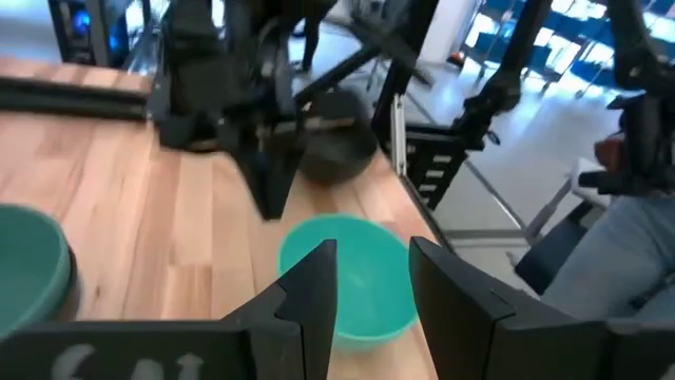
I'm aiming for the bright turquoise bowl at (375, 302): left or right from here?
right
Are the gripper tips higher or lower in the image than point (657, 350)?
higher
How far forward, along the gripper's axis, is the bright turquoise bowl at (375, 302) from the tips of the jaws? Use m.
roughly 0.214m
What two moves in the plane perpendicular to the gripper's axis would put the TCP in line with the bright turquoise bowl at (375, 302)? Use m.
right: 0.027m / down: 0.184m
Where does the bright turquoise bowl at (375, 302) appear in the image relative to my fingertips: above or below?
below
